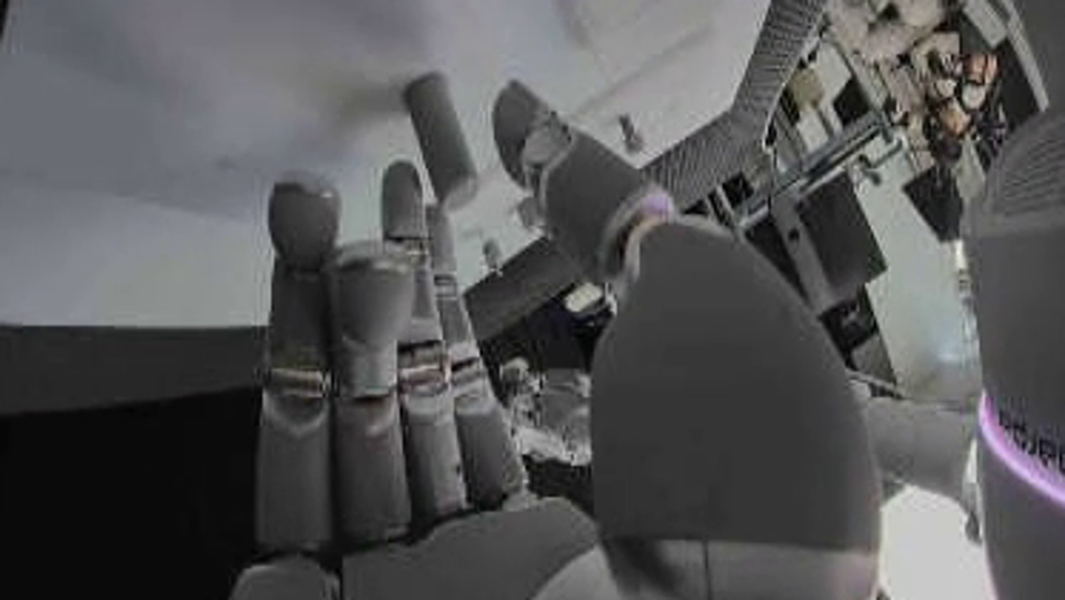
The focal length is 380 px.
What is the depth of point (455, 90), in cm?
15.1
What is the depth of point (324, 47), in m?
0.094
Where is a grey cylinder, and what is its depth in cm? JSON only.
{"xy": [449, 167], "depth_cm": 11.8}
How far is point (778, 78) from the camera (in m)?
0.342
